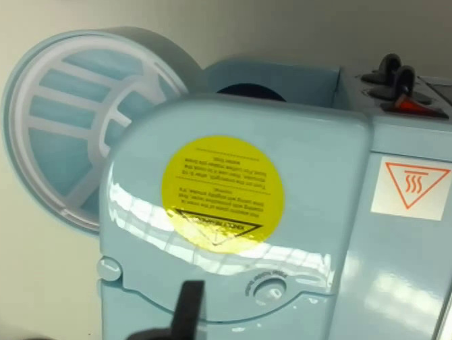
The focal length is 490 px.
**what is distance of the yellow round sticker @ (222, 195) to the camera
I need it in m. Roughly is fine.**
Somewhere near 0.26 m.

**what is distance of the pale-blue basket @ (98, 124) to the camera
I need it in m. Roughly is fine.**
Somewhere near 0.31 m.

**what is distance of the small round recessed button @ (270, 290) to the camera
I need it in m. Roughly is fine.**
Somewhere near 0.28 m.

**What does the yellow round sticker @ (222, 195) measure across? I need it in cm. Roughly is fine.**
Close to 6 cm.

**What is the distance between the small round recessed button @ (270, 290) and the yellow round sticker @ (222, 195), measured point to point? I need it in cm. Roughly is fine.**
Somewhere around 6 cm.

